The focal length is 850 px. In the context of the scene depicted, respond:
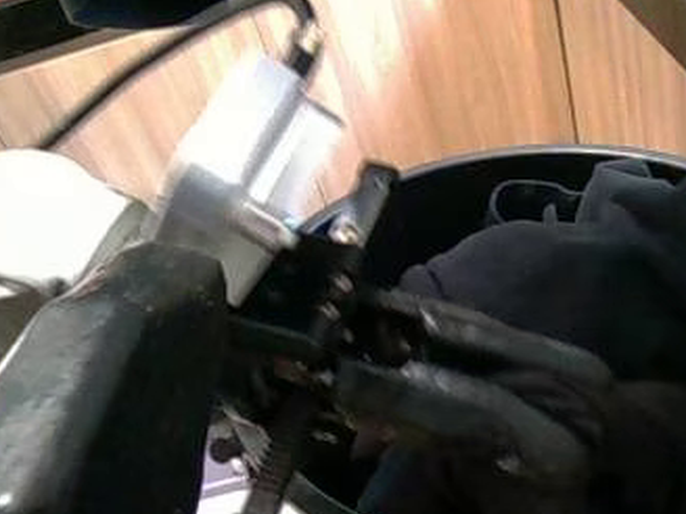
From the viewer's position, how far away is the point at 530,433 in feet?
0.756

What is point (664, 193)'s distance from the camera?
32.2 cm

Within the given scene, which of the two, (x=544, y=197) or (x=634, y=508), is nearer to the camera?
(x=634, y=508)

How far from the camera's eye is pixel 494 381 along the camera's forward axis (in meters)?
0.236

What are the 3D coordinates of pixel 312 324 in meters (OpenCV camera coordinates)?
(-0.007, 0.017, 0.213)

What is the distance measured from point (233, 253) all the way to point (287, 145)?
28 millimetres

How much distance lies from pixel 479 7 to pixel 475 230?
765 millimetres

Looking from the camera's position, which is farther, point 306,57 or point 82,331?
point 306,57

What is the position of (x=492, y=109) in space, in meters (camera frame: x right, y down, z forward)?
(0.220, -0.216, 1.237)

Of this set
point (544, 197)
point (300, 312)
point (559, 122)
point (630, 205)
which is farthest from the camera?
point (559, 122)

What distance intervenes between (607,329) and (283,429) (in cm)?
14.3

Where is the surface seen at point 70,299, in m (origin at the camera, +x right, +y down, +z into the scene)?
(-0.024, 0.004, 0.079)

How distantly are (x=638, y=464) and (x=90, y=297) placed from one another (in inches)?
9.05

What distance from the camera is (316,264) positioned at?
0.740 feet

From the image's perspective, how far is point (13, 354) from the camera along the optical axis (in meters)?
0.071

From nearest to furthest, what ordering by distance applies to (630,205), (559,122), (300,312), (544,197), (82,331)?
(82,331) < (300,312) < (630,205) < (544,197) < (559,122)

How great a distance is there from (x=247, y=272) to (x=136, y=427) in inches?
5.05

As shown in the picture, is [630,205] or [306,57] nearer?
[306,57]

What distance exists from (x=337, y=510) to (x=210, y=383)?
214 mm

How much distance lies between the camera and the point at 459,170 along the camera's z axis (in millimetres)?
473

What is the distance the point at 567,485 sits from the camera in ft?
0.794

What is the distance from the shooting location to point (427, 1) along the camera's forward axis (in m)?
1.172

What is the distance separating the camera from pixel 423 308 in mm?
236
